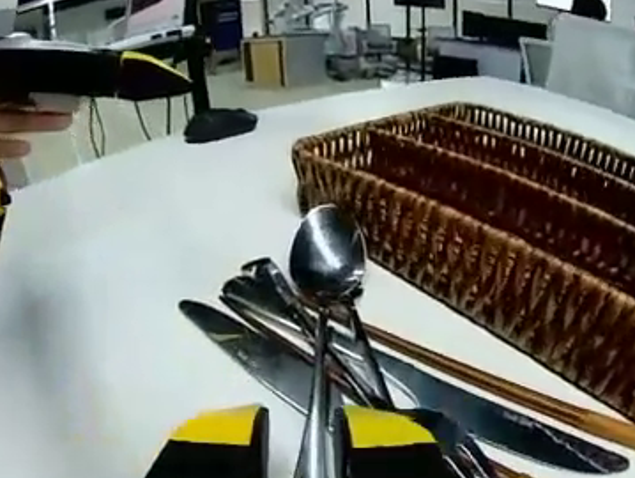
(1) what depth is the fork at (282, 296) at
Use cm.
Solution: 19.8 cm
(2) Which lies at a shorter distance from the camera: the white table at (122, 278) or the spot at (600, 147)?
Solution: The white table at (122, 278)
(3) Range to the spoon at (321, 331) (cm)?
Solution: 17.1 cm
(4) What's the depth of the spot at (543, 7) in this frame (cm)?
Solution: 198.6 cm
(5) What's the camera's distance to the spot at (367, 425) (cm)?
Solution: 9.2 cm
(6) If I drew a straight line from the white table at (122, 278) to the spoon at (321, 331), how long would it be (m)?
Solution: 0.137 m
